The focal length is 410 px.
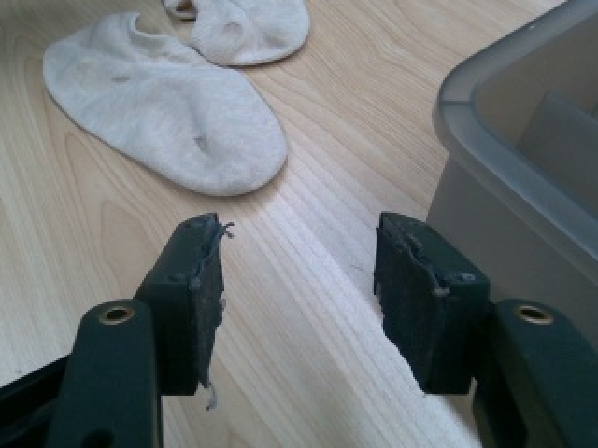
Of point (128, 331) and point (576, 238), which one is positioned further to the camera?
point (576, 238)

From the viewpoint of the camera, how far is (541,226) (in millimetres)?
101

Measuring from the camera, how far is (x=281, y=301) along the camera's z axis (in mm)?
173

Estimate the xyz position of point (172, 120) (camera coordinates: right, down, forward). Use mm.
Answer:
(-71, -58, 223)

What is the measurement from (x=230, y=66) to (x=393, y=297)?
20.5 centimetres

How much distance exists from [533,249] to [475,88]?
0.049 meters

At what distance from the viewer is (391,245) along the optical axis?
0.091m

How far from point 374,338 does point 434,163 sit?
0.093 metres

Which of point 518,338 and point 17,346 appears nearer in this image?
point 518,338

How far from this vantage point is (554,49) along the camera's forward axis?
0.139 metres

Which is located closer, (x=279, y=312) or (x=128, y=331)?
(x=128, y=331)

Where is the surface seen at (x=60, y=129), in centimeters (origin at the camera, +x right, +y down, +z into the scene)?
(-14.2, -5.6, 23.0)

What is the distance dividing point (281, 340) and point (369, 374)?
0.118 ft

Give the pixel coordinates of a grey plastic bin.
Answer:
(544,159)

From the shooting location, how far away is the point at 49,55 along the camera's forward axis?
0.836ft

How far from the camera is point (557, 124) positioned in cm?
16.0

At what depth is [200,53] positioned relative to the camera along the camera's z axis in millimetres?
255

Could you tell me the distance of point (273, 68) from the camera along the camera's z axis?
24.6cm
